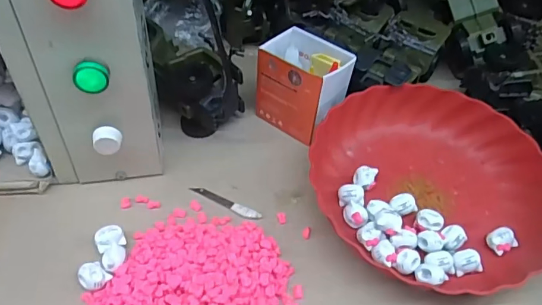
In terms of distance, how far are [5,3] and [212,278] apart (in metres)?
0.261

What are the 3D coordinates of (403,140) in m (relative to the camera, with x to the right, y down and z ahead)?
(0.156, -0.014, 0.525)

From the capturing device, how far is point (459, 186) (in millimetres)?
487

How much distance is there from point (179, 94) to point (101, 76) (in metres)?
0.135

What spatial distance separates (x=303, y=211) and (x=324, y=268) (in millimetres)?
65

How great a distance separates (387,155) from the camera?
515 mm

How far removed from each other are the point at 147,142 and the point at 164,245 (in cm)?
10.8

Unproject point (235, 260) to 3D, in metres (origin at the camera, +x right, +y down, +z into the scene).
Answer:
(-0.031, 0.094, 0.387)

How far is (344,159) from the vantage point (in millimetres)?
504

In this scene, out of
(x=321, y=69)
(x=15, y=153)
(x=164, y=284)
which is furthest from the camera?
(x=321, y=69)

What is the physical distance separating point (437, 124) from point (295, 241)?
0.751 feet

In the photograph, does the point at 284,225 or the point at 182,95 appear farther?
the point at 182,95

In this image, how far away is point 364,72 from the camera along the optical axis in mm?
532

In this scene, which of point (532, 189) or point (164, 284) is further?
point (532, 189)

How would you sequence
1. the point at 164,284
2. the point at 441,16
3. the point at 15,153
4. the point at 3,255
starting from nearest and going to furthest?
the point at 164,284 < the point at 3,255 < the point at 15,153 < the point at 441,16

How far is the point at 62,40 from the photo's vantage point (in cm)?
35.6

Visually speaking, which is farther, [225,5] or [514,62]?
[225,5]

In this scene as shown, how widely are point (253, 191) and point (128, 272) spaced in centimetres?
15.3

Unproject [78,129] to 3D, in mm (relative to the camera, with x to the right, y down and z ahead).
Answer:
(-180, -21, 420)

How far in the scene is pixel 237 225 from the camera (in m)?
0.443

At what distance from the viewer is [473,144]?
51.1 cm

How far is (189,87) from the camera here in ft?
1.636

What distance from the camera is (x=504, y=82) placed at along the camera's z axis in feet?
1.754
